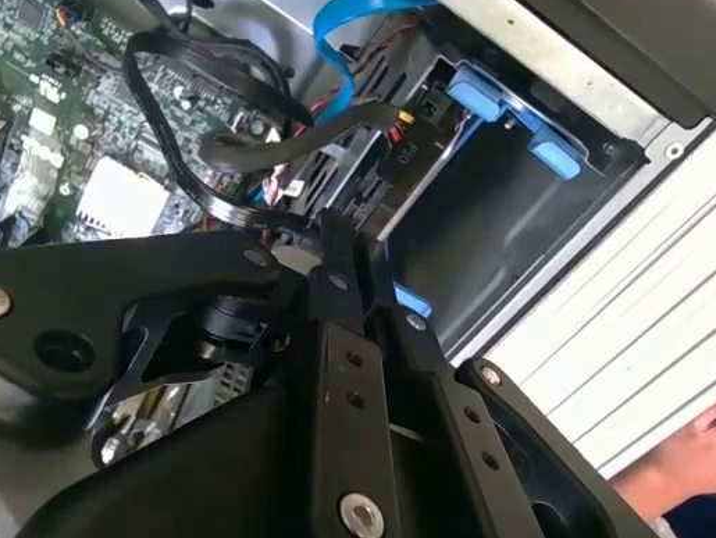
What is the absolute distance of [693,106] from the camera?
6.11 inches

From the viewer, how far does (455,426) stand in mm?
89

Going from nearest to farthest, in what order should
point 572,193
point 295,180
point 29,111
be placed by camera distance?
point 572,193, point 295,180, point 29,111

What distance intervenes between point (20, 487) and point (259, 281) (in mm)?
54

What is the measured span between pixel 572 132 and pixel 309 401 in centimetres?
13.3

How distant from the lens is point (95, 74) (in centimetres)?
29.6

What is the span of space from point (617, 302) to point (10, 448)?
0.394 metres

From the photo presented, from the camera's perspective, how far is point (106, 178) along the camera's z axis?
322mm

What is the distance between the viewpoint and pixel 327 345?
0.306 ft

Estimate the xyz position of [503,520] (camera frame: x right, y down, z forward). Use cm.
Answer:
(1.9, 3.3, 7.4)

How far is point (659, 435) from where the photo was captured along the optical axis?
45.7cm

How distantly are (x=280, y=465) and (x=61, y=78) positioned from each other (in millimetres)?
302

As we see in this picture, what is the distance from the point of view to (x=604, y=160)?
17.6 centimetres

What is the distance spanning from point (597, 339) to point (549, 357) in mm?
35

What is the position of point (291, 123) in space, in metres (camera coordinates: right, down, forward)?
(-0.036, -0.079, 0.296)

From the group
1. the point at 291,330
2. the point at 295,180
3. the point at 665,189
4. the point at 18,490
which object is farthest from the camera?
the point at 665,189

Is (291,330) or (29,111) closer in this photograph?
(291,330)

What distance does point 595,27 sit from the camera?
0.145 meters

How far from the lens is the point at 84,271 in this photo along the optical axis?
0.082 metres

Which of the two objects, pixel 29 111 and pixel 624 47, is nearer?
pixel 624 47

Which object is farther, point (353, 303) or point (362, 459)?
point (353, 303)

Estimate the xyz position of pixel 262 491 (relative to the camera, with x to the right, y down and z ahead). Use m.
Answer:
(-0.013, 0.029, 0.071)

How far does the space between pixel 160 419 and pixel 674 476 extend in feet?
1.825
